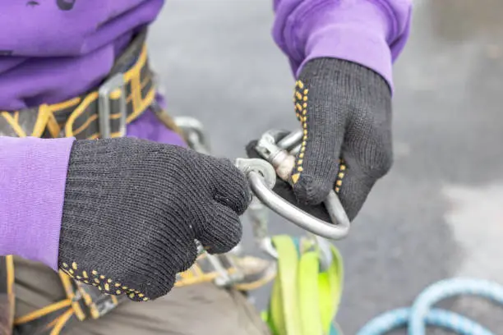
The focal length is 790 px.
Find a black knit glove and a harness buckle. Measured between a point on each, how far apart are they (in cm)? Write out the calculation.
Black knit glove: at (145, 213), depth ~ 56.4 cm
Harness buckle: at (109, 99), depth ~ 73.0 cm
Gap in the image plane ~ 11.0 cm
Depth gap = 73.0 - 56.4 = 16.6 cm
Straight-line distance = sqrt(gap in the image plane**2 + depth gap**2) = sqrt(11.0**2 + 16.6**2) = 19.9 cm
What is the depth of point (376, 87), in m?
0.719
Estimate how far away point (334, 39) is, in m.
0.727
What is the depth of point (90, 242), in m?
0.565
